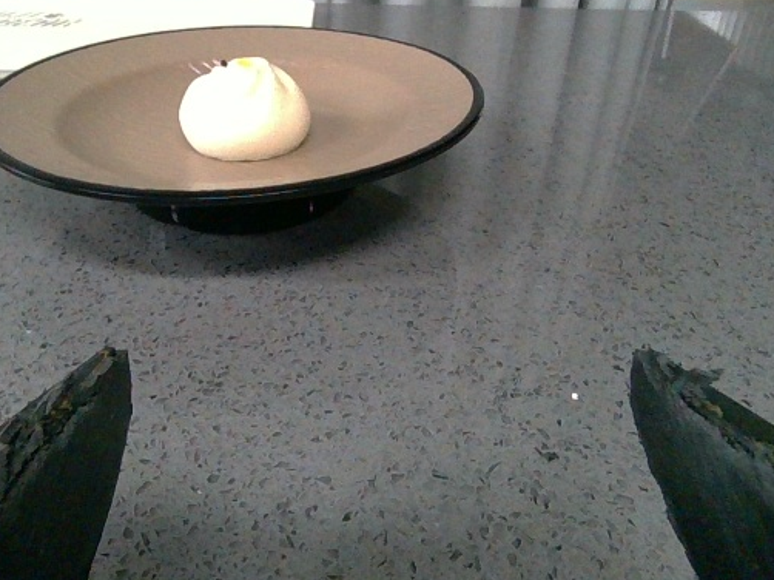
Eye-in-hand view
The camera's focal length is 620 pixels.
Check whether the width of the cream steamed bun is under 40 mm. no
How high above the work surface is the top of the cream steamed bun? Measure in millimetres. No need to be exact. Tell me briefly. Its top is 63 mm up.
